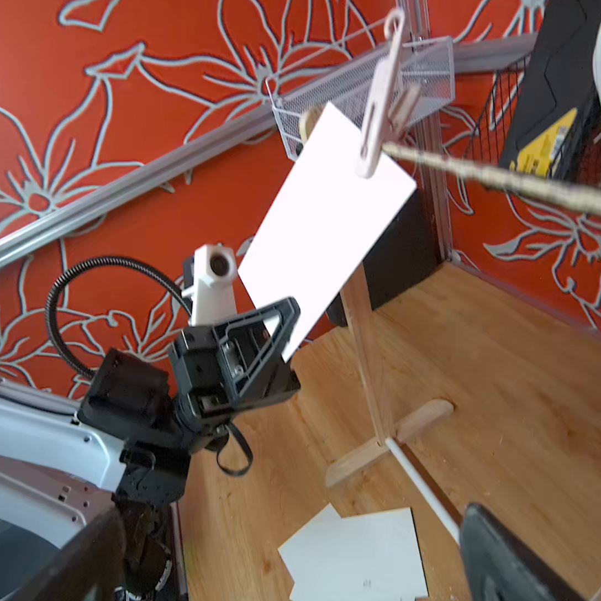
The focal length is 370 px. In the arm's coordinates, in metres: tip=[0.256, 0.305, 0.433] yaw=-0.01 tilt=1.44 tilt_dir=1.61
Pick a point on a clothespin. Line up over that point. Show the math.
Clothespin: at (388, 118)
Spot straight below the gripper: below the picture
Error right in the picture ≈ 0.068 m
Error up in the picture ≈ 0.184 m
Picture right, in the arm's axes = (cos(yaw), sin(yaw)) = (cos(-0.01), sin(-0.01)) = (1.000, -0.010)
Picture up, in the arm's axes = (-sin(yaw), cos(yaw)) = (0.010, 1.000)
Move = error right * picture right + error up * picture up = 0.068 * (1.000, -0.010) + 0.184 * (0.010, 1.000) = (0.070, 0.183) m
New position = tip + move = (0.256, 0.305) + (0.070, 0.183) = (0.326, 0.488) m
Distance to move = sqrt(0.070^2 + 0.183^2) = 0.196 m
Lined up before moving (within 0.02 m)? 0.196 >= 0.02, so no
